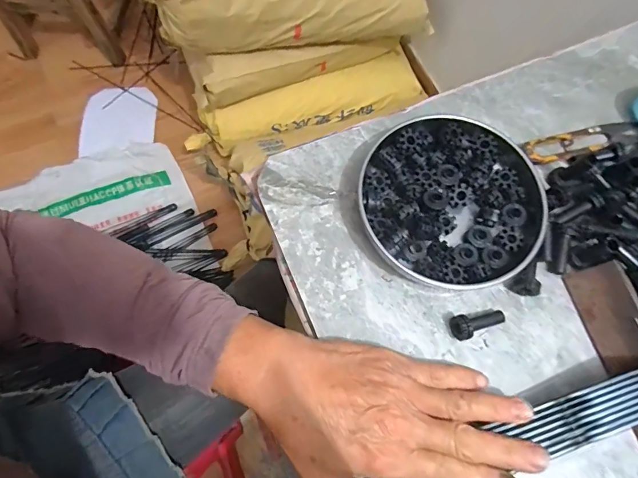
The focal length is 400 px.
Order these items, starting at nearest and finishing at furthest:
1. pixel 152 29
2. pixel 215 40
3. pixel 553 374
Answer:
pixel 553 374, pixel 215 40, pixel 152 29

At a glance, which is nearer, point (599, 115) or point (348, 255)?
point (348, 255)

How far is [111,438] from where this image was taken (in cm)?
39.5

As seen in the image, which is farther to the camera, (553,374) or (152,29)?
(152,29)

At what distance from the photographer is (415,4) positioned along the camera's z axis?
933mm

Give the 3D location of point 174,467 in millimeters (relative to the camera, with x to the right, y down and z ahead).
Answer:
(-149, 236, 408)

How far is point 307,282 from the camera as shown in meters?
0.30

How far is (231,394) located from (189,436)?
0.23 metres

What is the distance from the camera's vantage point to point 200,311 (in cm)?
25.6

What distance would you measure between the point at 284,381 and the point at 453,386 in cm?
11.3

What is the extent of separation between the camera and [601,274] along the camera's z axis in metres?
0.29

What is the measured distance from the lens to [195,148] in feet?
3.85

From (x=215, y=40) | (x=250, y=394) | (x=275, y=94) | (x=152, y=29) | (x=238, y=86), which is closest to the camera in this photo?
(x=250, y=394)

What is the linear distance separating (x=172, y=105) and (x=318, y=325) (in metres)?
1.29

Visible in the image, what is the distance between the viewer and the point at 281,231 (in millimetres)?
317

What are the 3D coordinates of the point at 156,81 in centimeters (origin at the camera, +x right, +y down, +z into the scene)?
(-56.4, -54.7, 137.5)

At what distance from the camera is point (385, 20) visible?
0.94m

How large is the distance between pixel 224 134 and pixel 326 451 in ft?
3.64

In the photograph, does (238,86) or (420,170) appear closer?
(420,170)

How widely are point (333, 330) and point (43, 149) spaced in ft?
4.56

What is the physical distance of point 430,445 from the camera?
23.6 cm

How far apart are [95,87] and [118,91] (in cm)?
11.1

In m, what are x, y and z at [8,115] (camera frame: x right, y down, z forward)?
(-1.013, -0.404, 1.294)
